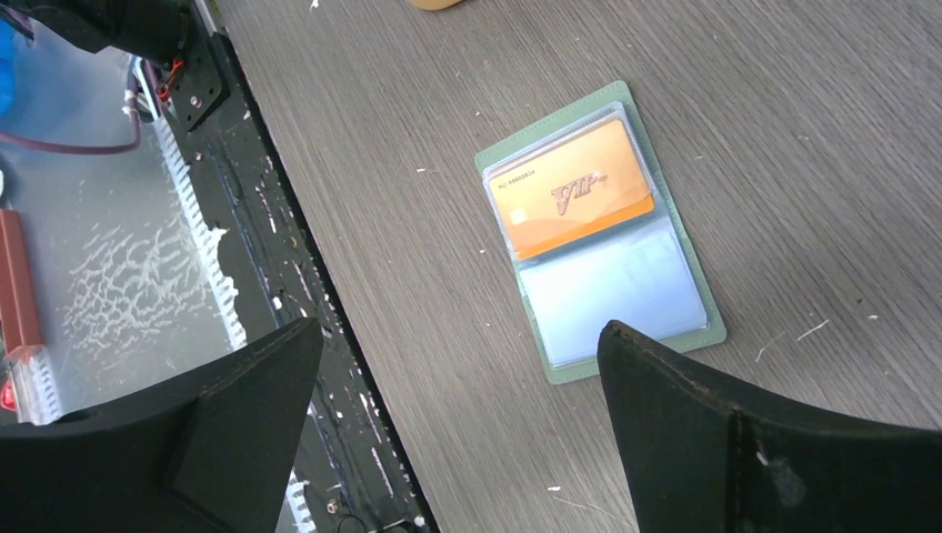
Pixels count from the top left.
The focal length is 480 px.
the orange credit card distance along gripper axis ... 13.1cm
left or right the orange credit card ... right
